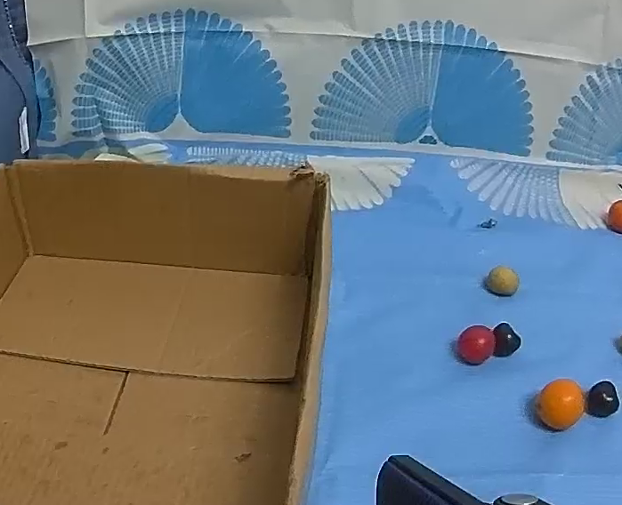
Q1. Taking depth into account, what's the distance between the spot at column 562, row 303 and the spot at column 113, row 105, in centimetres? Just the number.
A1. 54.7

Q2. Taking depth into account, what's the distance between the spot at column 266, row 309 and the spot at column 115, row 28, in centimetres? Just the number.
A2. 40.4

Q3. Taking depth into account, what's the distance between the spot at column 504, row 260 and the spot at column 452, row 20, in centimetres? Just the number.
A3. 29.0

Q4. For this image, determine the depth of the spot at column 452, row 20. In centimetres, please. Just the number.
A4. 73.8

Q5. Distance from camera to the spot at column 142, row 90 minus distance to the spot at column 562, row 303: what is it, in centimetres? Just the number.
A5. 16.9

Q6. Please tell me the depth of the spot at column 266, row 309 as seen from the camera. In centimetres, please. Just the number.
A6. 54.2

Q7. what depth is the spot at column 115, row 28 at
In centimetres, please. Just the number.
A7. 72.4

